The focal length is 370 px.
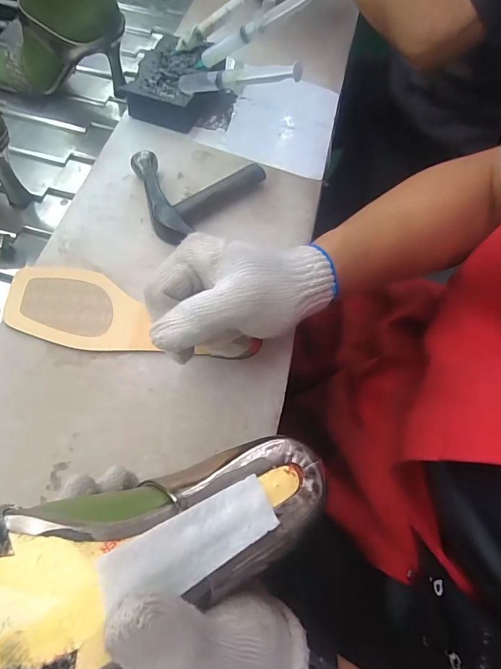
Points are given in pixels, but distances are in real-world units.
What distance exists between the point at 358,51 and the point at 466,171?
1.313 ft

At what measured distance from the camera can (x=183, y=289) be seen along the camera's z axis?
0.833ft

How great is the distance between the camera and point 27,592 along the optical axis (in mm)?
147

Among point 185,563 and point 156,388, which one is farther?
point 156,388

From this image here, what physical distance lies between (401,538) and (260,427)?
189mm

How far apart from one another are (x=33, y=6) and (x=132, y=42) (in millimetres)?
210

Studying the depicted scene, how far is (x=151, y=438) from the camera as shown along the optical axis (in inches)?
11.45

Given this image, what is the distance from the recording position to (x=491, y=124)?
66.7cm

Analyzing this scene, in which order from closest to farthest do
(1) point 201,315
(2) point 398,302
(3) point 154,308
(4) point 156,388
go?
(1) point 201,315 < (3) point 154,308 < (4) point 156,388 < (2) point 398,302

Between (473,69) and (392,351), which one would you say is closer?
(392,351)

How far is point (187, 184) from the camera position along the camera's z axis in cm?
40.1

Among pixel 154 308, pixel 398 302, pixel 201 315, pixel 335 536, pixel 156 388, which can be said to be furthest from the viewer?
pixel 398 302

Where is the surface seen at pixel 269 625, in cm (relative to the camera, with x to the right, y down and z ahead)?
(0.8, 14.0, 18.4)

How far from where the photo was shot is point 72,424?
0.933 feet

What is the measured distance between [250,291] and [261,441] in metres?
0.092

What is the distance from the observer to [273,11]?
355mm

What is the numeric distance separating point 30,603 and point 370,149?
862 millimetres

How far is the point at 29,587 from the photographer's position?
148mm

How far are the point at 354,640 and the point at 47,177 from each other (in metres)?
0.610

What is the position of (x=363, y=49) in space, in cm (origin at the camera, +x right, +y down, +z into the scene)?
(18.2, -46.7, 61.1)

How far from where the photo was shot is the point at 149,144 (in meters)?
0.421

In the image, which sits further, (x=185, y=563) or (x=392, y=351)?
(x=392, y=351)

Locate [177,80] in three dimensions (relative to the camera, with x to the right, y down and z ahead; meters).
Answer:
(-0.088, -0.295, 0.420)
